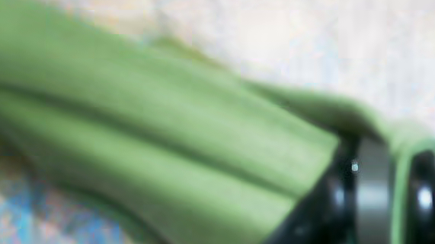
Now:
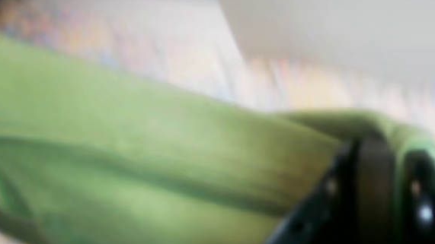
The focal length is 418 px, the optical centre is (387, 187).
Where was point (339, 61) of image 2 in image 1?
out of view
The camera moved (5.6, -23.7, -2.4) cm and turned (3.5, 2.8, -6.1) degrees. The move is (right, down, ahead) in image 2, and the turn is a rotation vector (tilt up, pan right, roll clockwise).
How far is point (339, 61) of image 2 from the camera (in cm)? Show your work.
Same point in image 1: out of view, so can't triangulate
Depth ≈ 68.6 cm
